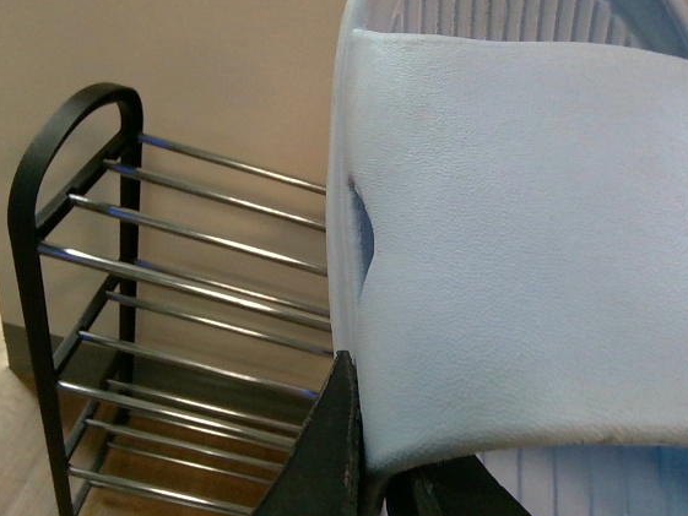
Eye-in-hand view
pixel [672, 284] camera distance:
73 mm
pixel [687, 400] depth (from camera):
64 mm
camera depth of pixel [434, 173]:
83 mm
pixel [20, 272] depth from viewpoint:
333 mm
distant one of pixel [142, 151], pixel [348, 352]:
pixel [142, 151]
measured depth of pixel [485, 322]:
68 mm
